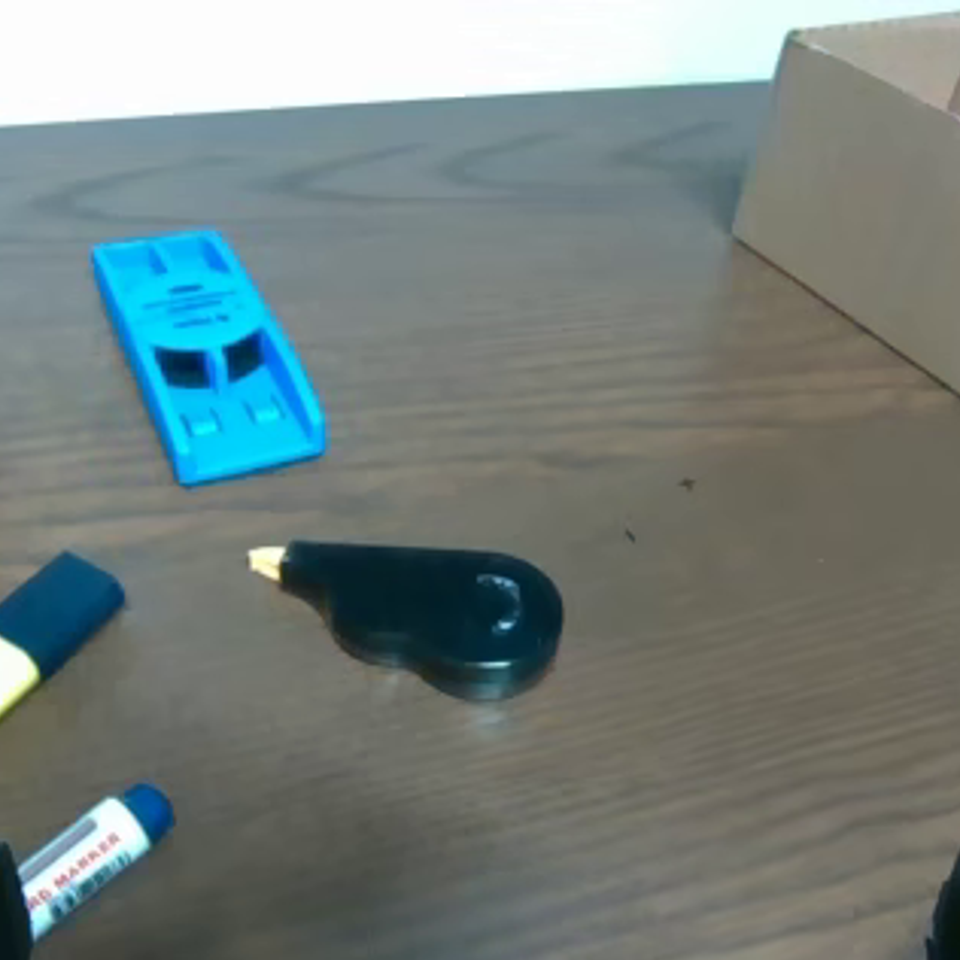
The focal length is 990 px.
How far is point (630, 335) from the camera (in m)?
0.43
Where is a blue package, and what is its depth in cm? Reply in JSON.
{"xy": [211, 360], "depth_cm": 34.9}
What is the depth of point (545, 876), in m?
0.24
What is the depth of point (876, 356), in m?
0.43
